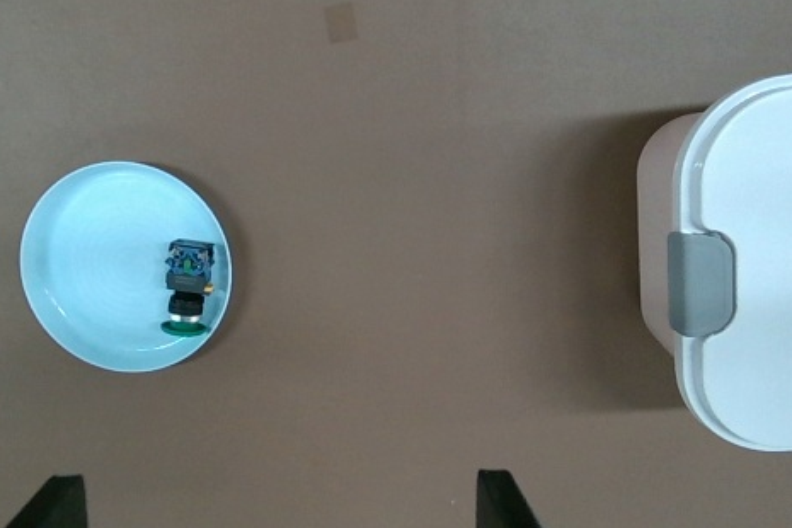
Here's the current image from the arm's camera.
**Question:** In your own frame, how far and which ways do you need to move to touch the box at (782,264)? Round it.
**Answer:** Right: 11 inches, up: 1 inch and forward: 9 inches

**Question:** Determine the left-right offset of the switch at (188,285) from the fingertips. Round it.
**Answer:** Left: 4 inches

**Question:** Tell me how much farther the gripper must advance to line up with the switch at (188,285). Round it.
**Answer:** Approx. 15 inches

